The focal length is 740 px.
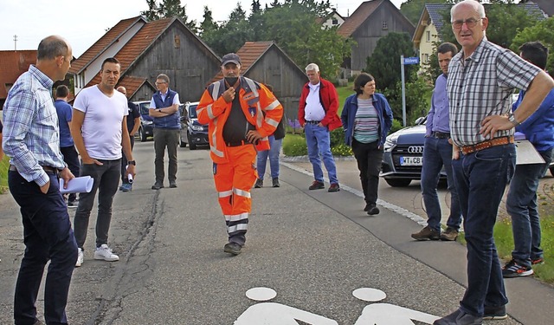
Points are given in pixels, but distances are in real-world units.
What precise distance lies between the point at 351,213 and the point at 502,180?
490cm

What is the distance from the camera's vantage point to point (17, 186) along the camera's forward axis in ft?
16.1

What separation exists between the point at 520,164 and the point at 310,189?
6.55 m

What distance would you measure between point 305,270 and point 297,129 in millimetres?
33754

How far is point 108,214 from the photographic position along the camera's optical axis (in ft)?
24.6

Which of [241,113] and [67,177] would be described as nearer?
[67,177]

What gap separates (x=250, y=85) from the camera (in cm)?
772

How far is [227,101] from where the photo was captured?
24.7 ft

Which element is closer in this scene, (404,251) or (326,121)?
(404,251)

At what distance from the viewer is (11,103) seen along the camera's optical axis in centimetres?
490

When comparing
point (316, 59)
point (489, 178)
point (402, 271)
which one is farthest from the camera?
point (316, 59)

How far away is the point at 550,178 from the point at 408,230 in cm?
632

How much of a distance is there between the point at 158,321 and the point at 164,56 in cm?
5195

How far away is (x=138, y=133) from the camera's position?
39.1 meters

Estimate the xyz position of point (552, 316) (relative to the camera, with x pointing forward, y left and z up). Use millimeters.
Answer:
(5098, -1889, -1056)

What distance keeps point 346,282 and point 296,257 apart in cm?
107

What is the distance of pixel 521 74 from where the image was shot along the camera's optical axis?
15.4ft

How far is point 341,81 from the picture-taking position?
260ft

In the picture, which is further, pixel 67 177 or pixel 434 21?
pixel 434 21

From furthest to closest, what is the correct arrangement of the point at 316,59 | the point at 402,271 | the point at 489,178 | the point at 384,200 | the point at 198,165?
the point at 316,59, the point at 198,165, the point at 384,200, the point at 402,271, the point at 489,178

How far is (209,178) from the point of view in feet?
50.5

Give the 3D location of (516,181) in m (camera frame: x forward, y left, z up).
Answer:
(6.21, -2.00, -0.16)

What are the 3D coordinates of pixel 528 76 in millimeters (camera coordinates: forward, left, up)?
(4648, -1571, 535)
